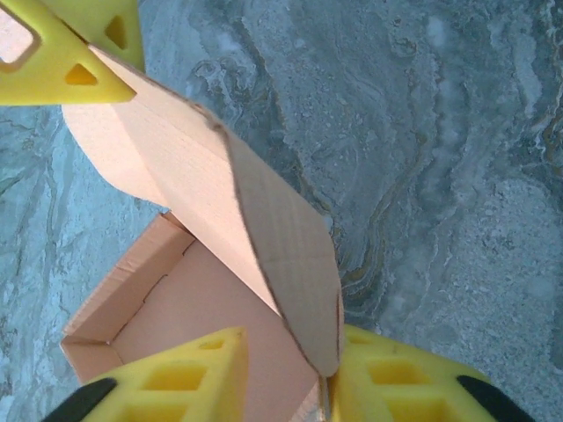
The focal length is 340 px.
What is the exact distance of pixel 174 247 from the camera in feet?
0.814

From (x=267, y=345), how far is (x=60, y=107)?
38.0 centimetres

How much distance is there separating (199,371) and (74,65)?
2.69 inches

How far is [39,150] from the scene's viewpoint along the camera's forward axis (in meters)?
0.385

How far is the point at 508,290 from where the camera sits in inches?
7.20

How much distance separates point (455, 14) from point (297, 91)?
13.5cm

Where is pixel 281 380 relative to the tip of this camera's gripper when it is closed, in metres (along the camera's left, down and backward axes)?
(0.002, 0.064, -0.107)

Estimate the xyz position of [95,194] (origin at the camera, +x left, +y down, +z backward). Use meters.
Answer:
(0.177, -0.016, -0.324)

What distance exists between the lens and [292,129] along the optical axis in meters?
0.274

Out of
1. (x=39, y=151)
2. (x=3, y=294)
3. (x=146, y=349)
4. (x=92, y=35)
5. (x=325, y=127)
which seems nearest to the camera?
(x=92, y=35)

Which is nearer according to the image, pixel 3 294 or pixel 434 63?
pixel 434 63

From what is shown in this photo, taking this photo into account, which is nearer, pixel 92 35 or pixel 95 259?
pixel 92 35

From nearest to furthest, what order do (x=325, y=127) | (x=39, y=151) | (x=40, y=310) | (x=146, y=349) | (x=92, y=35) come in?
(x=92, y=35) → (x=146, y=349) → (x=325, y=127) → (x=40, y=310) → (x=39, y=151)

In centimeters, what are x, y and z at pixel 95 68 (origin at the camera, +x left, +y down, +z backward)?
(4.0, -3.1, -7.3)

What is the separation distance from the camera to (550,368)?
165 millimetres

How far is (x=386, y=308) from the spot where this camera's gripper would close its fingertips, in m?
0.124

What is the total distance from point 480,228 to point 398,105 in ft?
0.347

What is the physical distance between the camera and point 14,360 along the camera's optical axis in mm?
278

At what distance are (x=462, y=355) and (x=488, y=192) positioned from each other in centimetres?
9.6

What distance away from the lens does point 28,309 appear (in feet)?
0.972

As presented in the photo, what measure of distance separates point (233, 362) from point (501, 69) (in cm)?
26.1

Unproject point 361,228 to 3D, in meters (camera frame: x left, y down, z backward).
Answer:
(-0.051, 0.011, -0.224)

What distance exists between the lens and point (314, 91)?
0.925ft

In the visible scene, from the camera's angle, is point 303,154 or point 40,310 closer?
point 303,154

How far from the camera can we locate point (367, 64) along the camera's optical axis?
274 mm

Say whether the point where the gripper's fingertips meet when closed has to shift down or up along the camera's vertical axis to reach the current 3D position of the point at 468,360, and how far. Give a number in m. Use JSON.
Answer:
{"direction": "down", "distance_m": 0.042}

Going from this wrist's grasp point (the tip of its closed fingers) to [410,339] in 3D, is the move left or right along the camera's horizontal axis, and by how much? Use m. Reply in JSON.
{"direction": "right", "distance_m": 0.070}
